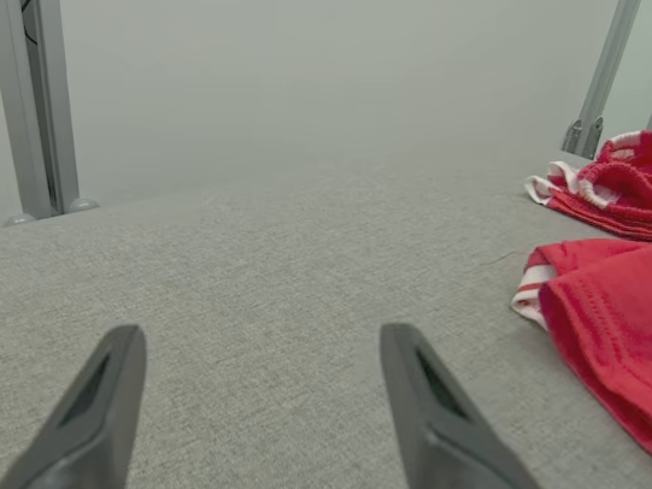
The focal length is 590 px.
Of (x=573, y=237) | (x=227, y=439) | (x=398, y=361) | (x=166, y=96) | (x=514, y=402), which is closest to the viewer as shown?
(x=398, y=361)

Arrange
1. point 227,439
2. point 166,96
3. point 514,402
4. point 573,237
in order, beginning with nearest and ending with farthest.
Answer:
point 227,439 → point 514,402 → point 573,237 → point 166,96

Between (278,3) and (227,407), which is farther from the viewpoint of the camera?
(278,3)

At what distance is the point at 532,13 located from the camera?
3.088 ft

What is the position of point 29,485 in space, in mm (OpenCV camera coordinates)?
(-34, 28, 66)

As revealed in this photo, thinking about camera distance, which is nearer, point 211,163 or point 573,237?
point 573,237

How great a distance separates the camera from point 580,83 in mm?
1115

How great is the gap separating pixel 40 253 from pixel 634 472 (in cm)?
28.0

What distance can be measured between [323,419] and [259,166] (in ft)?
1.925

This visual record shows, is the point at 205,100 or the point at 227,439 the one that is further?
the point at 205,100

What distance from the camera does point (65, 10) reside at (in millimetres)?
540

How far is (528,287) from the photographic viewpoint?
0.291 metres

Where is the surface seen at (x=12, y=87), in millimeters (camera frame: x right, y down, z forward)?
(-293, -148, 539)

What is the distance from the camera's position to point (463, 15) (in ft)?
2.816

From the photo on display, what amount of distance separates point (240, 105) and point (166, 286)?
1.540 feet

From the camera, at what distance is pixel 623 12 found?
105.9cm

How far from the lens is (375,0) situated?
75.6 cm

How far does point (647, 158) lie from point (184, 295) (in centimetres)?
34.6

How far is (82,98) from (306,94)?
0.282 m

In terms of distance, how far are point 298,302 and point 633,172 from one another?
260mm

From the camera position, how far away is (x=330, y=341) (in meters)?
0.250

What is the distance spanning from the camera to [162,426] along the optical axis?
0.198 m

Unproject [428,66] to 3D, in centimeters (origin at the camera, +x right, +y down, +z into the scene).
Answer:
(14.3, -25.1, 86.7)
